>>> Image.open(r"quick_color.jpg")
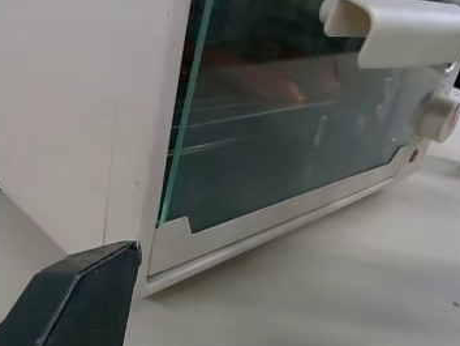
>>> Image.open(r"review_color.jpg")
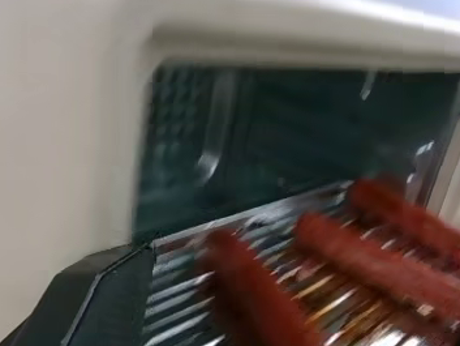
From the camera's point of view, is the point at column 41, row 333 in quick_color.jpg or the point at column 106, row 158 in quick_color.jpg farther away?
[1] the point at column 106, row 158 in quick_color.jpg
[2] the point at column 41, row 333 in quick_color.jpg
1
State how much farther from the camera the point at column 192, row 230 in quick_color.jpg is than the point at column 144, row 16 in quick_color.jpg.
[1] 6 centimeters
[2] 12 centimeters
1
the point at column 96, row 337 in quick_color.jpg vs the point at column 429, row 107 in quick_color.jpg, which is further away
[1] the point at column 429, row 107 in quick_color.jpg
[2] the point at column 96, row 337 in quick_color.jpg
1
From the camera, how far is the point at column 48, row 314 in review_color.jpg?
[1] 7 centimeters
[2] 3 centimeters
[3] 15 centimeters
1
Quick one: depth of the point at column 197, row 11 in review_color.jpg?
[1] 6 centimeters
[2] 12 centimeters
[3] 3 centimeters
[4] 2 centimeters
2
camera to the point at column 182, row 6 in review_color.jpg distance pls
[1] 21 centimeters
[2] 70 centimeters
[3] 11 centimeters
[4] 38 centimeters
3
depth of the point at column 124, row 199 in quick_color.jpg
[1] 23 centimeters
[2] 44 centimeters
1
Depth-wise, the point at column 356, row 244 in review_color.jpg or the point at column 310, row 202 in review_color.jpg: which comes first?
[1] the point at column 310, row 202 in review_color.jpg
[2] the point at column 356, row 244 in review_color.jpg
2
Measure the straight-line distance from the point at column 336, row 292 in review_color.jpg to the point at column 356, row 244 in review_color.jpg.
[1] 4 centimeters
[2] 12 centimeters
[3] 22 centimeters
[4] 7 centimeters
1
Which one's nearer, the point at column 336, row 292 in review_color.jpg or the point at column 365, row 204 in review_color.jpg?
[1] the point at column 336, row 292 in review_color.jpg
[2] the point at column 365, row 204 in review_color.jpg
1
